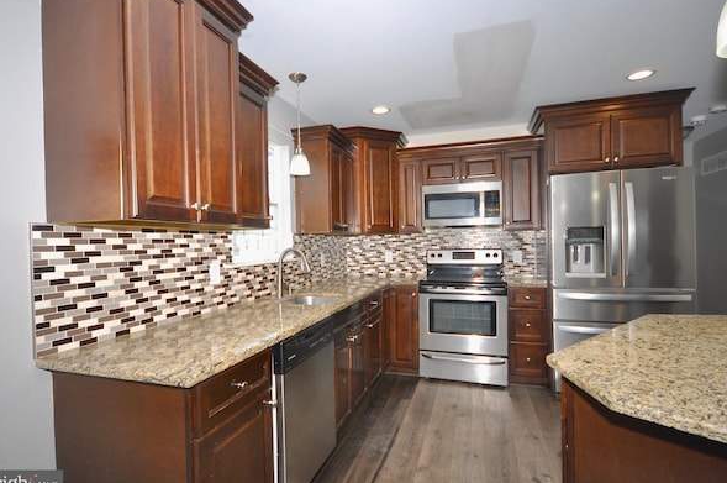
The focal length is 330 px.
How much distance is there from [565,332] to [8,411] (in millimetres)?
3309

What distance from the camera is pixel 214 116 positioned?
1493 millimetres

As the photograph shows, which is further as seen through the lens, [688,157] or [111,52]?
[688,157]

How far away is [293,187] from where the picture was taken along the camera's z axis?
2.90 m

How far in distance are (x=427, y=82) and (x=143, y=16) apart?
1.78 metres

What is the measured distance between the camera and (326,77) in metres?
2.31

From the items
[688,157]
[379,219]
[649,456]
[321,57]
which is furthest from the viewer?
[688,157]

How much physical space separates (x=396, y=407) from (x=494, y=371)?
3.11 feet

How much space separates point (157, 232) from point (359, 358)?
62.2 inches

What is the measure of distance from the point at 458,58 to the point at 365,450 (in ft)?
8.39

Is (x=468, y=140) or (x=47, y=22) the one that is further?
(x=468, y=140)

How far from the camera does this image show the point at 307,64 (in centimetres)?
215

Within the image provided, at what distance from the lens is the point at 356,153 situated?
337 cm

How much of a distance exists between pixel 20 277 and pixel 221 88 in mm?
1049

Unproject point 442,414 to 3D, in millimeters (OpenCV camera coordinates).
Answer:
(610, 1329, 2580)

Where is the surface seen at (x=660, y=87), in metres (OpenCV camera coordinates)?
(2.28, -1.18, 2.47)

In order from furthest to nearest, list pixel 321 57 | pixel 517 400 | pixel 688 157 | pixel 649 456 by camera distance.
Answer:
pixel 688 157
pixel 517 400
pixel 321 57
pixel 649 456

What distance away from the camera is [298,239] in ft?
9.73

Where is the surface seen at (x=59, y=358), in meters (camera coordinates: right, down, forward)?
(-1.09, 0.42, 1.24)

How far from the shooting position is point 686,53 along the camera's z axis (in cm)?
202

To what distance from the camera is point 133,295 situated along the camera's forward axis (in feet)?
5.18

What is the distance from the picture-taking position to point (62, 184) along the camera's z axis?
4.11 ft

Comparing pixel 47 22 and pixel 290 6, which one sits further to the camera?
pixel 290 6
